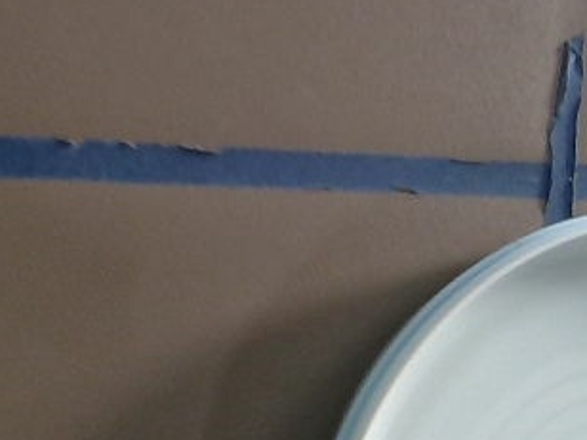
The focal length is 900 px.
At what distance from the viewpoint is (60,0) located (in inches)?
8.95

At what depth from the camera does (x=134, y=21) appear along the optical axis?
0.233 m

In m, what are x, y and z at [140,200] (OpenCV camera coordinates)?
(-0.040, -0.005, 0.234)

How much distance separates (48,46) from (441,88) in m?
0.109

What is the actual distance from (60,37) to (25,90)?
0.64 inches

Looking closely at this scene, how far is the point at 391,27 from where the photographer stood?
0.253 m

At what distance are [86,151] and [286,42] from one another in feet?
0.202

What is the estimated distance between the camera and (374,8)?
25.1 cm

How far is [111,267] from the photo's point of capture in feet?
0.761

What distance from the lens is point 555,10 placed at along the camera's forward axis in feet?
0.879

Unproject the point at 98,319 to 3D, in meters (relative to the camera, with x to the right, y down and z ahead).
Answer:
(-0.050, 0.025, 0.231)

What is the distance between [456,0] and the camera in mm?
258

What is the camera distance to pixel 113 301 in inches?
9.13

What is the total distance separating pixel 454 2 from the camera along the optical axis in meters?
0.258

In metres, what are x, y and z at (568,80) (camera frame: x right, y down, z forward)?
(0.082, -0.042, 0.269)
